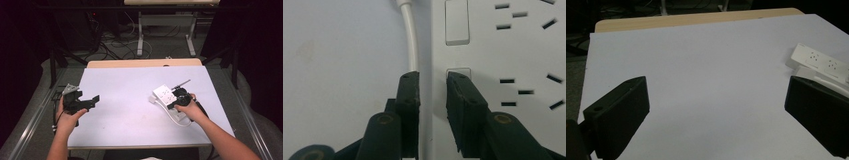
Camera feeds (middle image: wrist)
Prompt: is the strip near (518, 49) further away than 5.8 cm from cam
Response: yes

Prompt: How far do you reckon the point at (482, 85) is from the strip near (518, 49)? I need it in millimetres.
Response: ~28 mm

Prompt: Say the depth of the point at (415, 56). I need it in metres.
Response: ~0.131 m

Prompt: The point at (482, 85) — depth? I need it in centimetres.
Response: ~11.6 cm

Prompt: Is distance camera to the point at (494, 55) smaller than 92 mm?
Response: no

